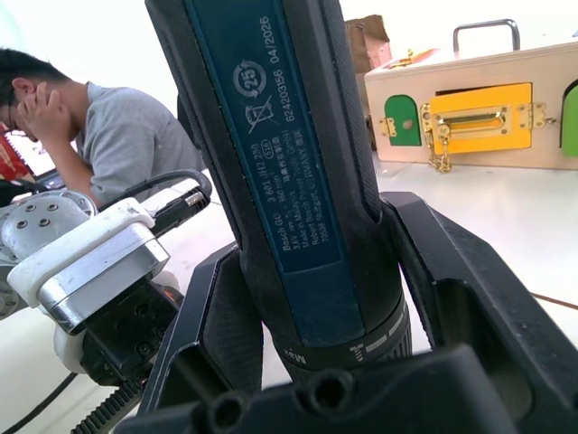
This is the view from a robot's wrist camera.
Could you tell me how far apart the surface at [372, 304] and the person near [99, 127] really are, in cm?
94.8 centimetres.

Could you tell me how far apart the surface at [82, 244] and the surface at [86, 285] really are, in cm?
1.4 centimetres.

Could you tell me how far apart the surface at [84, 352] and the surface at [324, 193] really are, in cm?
14.2 centimetres.

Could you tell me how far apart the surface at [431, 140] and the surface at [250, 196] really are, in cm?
41.5 centimetres.

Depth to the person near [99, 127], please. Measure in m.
0.861 metres.

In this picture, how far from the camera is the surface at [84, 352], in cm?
15.1 centimetres.

